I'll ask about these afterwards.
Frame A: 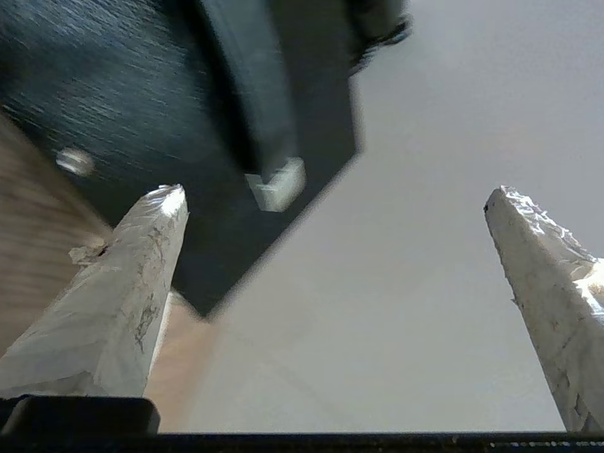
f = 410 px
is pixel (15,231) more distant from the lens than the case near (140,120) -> Yes
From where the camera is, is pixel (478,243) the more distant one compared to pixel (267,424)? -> No
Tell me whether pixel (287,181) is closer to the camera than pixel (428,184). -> Yes
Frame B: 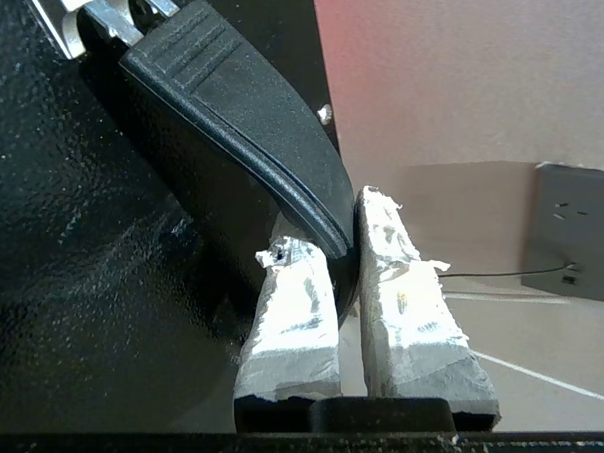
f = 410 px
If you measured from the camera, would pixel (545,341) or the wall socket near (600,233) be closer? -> The wall socket near (600,233)
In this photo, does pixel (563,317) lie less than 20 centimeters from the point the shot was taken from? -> No
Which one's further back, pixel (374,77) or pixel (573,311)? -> Pixel (573,311)
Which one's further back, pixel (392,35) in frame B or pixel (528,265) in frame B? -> Pixel (528,265) in frame B
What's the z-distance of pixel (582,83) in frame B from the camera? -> 28.0 centimeters
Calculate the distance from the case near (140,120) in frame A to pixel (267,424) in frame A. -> 39.9 centimeters
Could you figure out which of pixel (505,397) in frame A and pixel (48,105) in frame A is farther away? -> Pixel (505,397) in frame A
